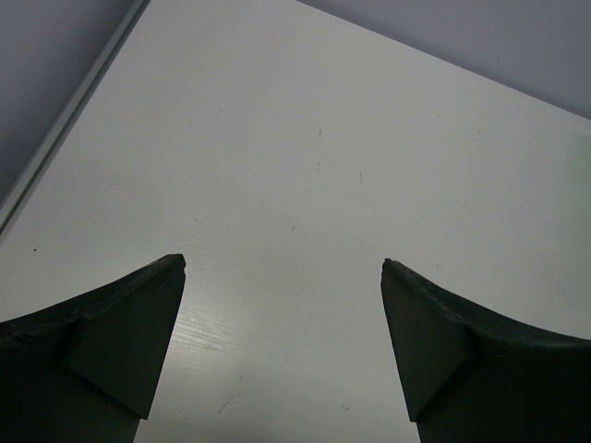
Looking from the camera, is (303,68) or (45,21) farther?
(303,68)

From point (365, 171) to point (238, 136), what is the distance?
0.601 feet

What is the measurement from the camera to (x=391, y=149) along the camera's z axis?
54.5cm

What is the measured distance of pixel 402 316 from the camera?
0.388 ft

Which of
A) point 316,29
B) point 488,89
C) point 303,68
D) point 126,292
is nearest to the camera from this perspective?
point 126,292

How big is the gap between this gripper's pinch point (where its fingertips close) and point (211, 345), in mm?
266

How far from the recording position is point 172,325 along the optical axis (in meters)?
0.14

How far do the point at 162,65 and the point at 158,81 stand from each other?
0.094 ft

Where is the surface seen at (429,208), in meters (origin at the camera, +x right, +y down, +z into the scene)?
(0.194, -0.024, 0.522)

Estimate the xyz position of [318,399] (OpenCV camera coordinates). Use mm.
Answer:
(24, 186, 385)

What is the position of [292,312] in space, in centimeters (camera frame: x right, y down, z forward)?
(-0.4, 9.9, 41.3)

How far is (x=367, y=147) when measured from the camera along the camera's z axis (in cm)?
53.5

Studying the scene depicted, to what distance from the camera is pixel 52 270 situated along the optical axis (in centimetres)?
36.5

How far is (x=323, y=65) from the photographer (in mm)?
577

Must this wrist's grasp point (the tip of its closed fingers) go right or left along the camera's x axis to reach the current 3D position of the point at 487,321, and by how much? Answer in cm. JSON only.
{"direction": "right", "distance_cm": 4.9}

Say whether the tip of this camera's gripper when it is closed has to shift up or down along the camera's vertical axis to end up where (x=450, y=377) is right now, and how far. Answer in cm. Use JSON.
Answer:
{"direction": "down", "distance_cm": 1.8}

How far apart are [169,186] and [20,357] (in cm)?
38.9

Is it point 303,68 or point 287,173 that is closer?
point 287,173

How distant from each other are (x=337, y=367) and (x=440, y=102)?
470 mm

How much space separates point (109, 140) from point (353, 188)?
0.32 m

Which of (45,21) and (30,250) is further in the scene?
(45,21)

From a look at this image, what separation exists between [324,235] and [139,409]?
0.36 meters

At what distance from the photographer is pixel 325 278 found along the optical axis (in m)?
0.44

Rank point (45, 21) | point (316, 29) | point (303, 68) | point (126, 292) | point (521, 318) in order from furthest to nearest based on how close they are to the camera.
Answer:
point (316, 29), point (303, 68), point (521, 318), point (45, 21), point (126, 292)

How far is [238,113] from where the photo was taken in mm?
499

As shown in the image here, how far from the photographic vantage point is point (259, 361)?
0.38 meters

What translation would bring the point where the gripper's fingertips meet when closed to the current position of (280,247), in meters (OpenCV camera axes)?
(-0.012, 0.011, 0.289)
